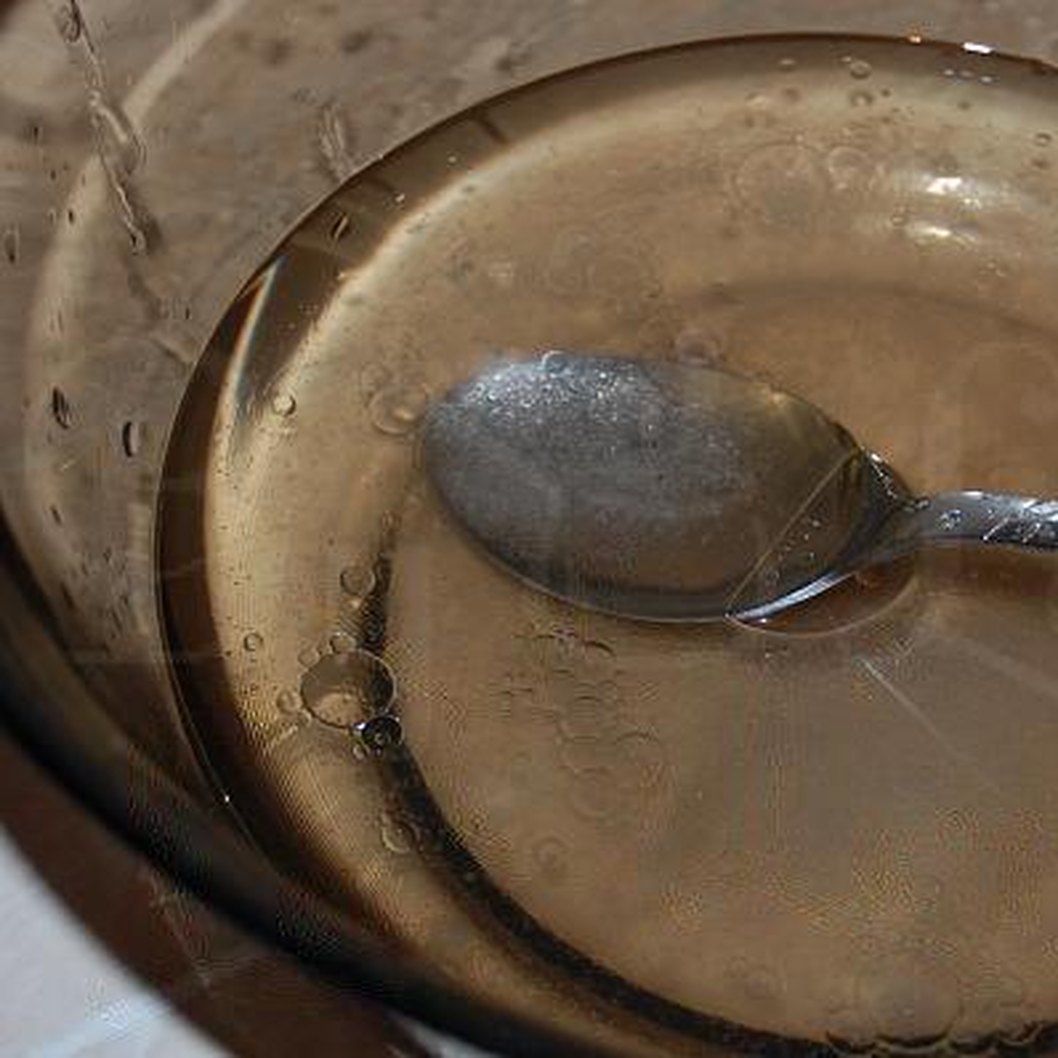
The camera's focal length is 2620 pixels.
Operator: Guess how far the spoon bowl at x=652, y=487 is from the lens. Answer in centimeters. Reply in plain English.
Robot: The spoon bowl at x=652, y=487 lies at roughly 34.4 centimeters from the camera.
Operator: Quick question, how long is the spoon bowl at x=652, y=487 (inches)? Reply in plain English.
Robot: The length of the spoon bowl at x=652, y=487 is about 2.4 inches.
